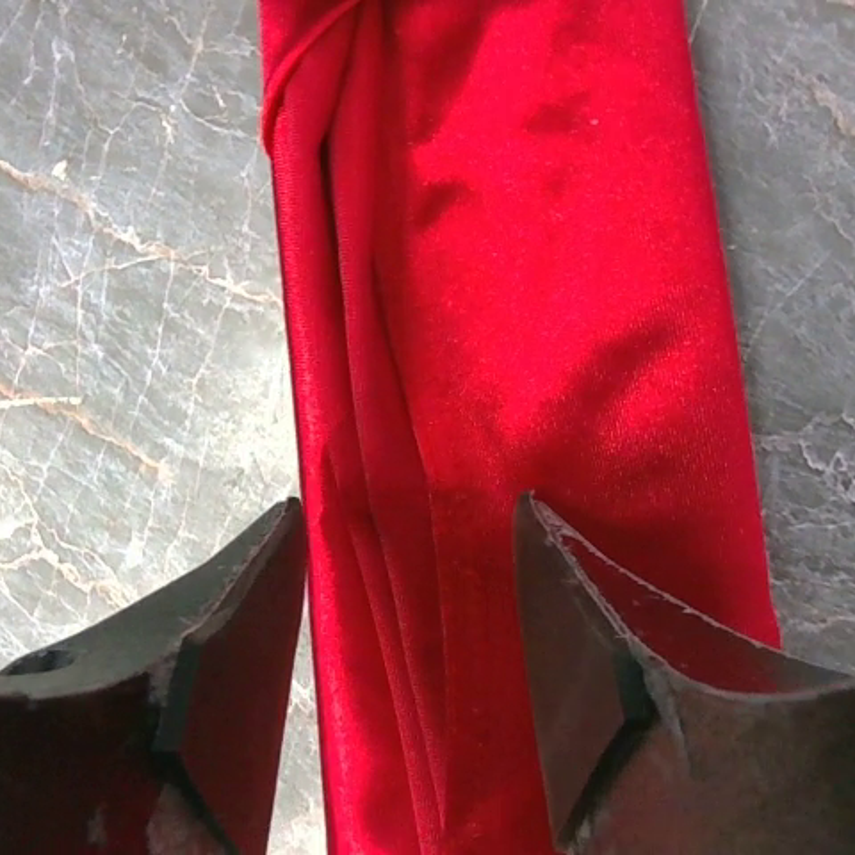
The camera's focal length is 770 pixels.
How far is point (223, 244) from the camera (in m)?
0.17
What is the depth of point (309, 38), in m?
0.15
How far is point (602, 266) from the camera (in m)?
0.14
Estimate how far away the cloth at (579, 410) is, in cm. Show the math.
Real size ≈ 8.8 cm
Edges: (299, 436), (742, 395)
Size in the image = √((742 - 299)² + (436 - 395)²) = 445 px
Distance from the camera = focal length × real size / size in the image = 770 × 8.8 / 445 = 15.2 cm
